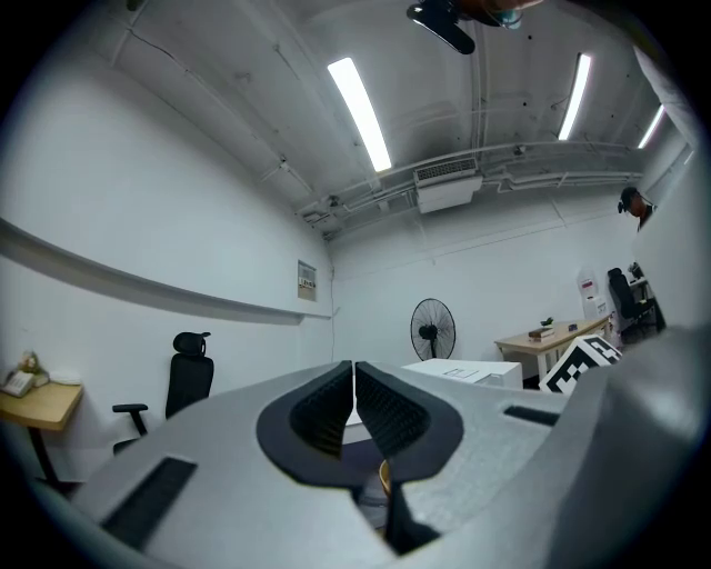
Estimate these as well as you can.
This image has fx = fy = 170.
I'd like the distance from the camera to the spot at pixel (x=380, y=223).
(A) 3.14 metres
(B) 1.58 metres
(A)
How far is the spot at pixel (x=259, y=162) from where the picture was taken?
(A) 1.67 metres
(B) 3.62 metres
(C) 7.83 metres
(D) 0.77 metres
(A)
Checking: how far is the spot at pixel (x=254, y=168) from my camera right now?
(A) 7.44 metres
(B) 2.80 metres
(C) 4.56 metres
(D) 1.72 metres
(D)
Which of the spot at pixel (x=446, y=266) or the spot at pixel (x=378, y=220) is the shorter distance from the camera?
(A) the spot at pixel (x=446, y=266)
(B) the spot at pixel (x=378, y=220)
(A)
Camera-to-spot at pixel (x=234, y=349) range?
(A) 0.91 metres
(B) 0.40 metres
(C) 1.37 metres
(D) 0.60 metres
(C)
Q: distance between the spot at pixel (x=259, y=162) and the spot at pixel (x=234, y=349)?
(A) 0.22 metres
(B) 2.19 metres
(C) 0.47 metres
(D) 1.02 metres
(B)
Give the depth of the spot at pixel (x=307, y=348) relative to the camera.
(A) 2.34 metres
(B) 0.52 metres
(C) 1.11 metres
(A)
